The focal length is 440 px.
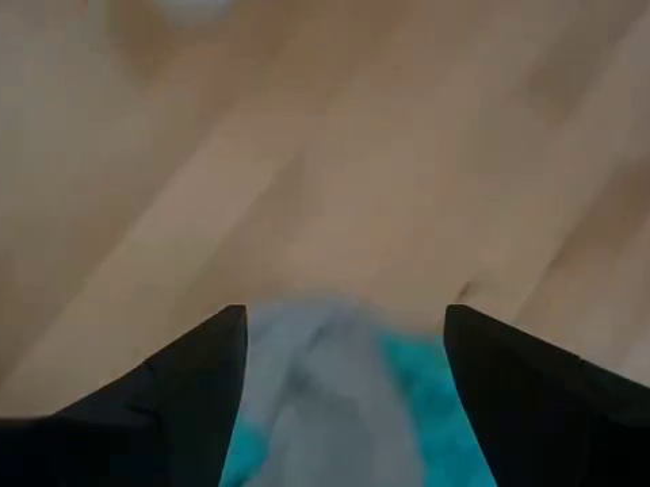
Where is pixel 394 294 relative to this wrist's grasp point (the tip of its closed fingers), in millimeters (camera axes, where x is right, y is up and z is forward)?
(36, -11, 159)

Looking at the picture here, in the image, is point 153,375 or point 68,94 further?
point 68,94

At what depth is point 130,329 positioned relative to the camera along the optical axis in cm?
23.0

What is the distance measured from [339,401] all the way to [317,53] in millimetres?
206

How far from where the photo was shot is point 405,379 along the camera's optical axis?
262mm

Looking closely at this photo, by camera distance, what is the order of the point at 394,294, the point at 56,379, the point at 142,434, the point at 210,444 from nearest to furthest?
the point at 142,434 → the point at 210,444 → the point at 56,379 → the point at 394,294

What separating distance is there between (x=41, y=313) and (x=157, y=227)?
73 mm

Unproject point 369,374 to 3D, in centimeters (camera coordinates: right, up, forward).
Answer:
(2.5, -7.7, 25.8)

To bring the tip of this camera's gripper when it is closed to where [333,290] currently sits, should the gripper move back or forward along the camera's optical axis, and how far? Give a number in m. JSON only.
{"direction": "forward", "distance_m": 0.150}

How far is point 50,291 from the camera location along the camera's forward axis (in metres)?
0.22

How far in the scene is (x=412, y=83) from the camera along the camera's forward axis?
27.8cm

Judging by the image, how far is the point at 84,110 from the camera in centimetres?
23.1

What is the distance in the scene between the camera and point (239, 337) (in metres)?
0.09

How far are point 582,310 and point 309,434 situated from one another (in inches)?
7.93

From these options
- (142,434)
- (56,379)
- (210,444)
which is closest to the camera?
(142,434)

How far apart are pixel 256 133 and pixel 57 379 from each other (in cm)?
17.0

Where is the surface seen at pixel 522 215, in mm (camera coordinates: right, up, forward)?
(129, 18, 293)

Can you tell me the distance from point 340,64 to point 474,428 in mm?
230

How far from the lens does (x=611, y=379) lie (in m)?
0.07

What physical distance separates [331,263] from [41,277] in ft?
0.51

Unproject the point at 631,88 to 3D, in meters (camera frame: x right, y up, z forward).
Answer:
(0.218, 0.111, 0.320)

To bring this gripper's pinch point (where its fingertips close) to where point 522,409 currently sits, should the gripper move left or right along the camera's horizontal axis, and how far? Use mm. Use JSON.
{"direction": "right", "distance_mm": 28}

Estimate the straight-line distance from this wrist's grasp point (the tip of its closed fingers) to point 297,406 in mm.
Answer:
150

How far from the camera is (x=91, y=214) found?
9.00 inches

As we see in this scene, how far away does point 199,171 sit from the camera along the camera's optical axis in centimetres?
24.4

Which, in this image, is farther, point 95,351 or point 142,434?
point 95,351

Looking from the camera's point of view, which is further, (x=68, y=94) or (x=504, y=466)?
(x=68, y=94)
